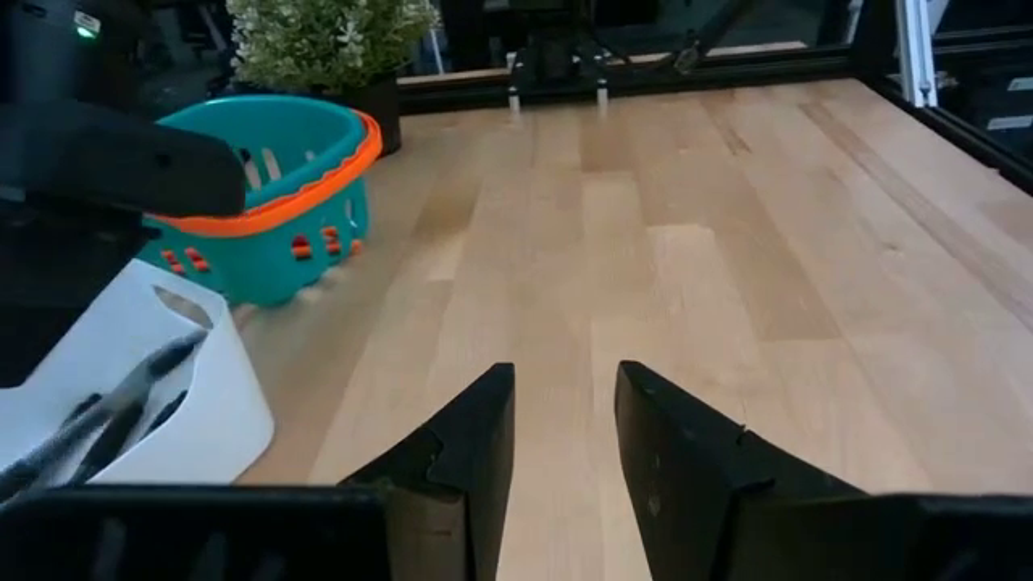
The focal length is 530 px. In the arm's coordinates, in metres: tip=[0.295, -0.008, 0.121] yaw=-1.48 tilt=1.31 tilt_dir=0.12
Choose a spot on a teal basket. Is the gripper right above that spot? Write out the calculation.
Teal basket: at (302, 142)
Where the gripper would land: below the picture
Error right in the picture ≈ -0.205 m
Error up in the picture ≈ 0.362 m
Picture right, in the arm's axes = (cos(yaw), sin(yaw)) = (cos(-1.48), sin(-1.48)) = (0.091, -0.996)
Picture up, in the arm's axes = (-sin(yaw), cos(yaw)) = (0.996, 0.091)
Move = error right × picture right + error up × picture up = -0.205 × (0.091, -0.996) + 0.362 × (0.996, 0.091) = (0.342, 0.237) m
New position = tip + move = (0.295, -0.008) + (0.342, 0.237) = (0.637, 0.229) m
Length of the move = √(0.342² + 0.237²) = 0.416 m
Lined up (within 0.02 m)? 0.416 ≥ 0.02, so no
